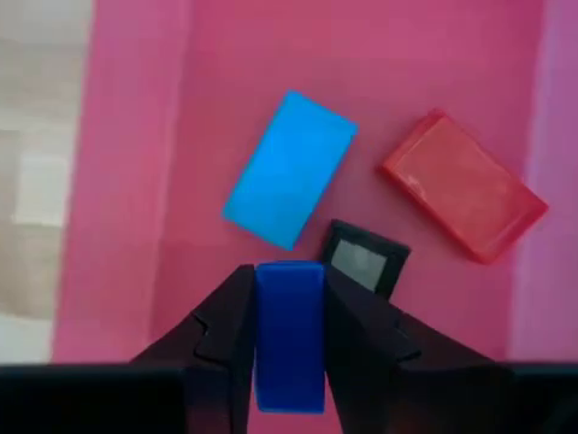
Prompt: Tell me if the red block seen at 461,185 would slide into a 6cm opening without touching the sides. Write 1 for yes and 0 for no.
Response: 1

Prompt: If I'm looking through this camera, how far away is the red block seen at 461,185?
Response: 16.2cm.

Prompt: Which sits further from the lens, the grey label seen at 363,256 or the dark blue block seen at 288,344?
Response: The grey label.

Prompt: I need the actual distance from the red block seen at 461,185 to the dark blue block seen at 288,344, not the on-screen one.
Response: 11.4cm.

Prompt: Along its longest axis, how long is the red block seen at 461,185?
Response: 6.1cm.

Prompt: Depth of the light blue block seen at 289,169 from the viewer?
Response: 16.9cm.

